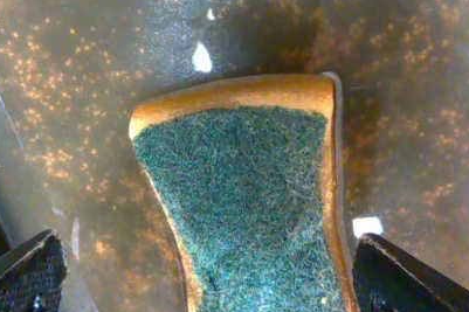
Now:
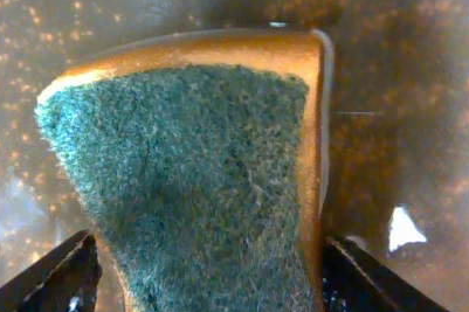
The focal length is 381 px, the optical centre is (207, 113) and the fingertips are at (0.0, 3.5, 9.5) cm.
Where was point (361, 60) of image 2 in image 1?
[362, 95]
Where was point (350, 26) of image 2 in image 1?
[353, 69]
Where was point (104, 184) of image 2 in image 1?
[181, 193]
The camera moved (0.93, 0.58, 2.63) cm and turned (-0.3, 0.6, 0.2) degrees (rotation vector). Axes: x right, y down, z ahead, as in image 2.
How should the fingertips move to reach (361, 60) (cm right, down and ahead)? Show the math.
Match in image 1: (362, 95)
Lens distortion: small
Without the rotation = (362, 95) rotated by (0.3, -0.6, -0.2) degrees = (357, 93)
Parallax in y = 93 − 60 = 33 px
Pixels from centre = 93 − 113 = -20 px
Depth = (focal length × move down − pixels from centre × move ahead) ÷ parallax = (381 × 0.58 − (-20) × 2.63) ÷ 33 = (220.98 − (-52.6)) ÷ 33 = 273.58 ÷ 33 = 8.3 cm
Right of the camera = (x − centre x) × depth ÷ focal length = (361 − 207) × 8.3 ÷ 381 = 3.4 cm
Down from the camera = (y − centre y) × depth ÷ focal length = (60 − 113) × 8.3 ÷ 381 = -1.2 cm
Offset = (right, down, depth) − fingertips = (3.4, -1.2, 8.3) − (0.0, 3.5, 9.5) = (3.4, -4.7, -1.2) cm
Is that point where the fingertips would close? no
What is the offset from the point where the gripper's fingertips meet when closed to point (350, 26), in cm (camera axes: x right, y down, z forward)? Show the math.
Match in image 1: (353, 69)
Lens distortion: small
Without the rotation = (353, 69) rotated by (0.3, -0.6, -0.2) degrees = (348, 67)
Parallax in y = 67 − 26 = 41 px
Pixels from centre = 67 − 113 = -46 px
Depth = (focal length × move down − pixels from centre × move ahead) ÷ parallax = (381 × 0.58 − (-46) × 2.63) ÷ 41 = (220.98 − (-120.98)) ÷ 41 = 341.96 ÷ 41 = 8.3 cm
Right of the camera = (x − centre x) × depth ÷ focal length = (350 − 207) × 8.3 ÷ 381 = 3.1 cm
Down from the camera = (y − centre y) × depth ÷ focal length = (26 − 113) × 8.3 ÷ 381 = -1.9 cm
Offset = (right, down, depth) − fingertips = (3.1, -1.9, 8.3) − (0.0, 3.5, 9.5) = (3.1, -5.4, -1.2) cm
Is that point where the fingertips would close? no
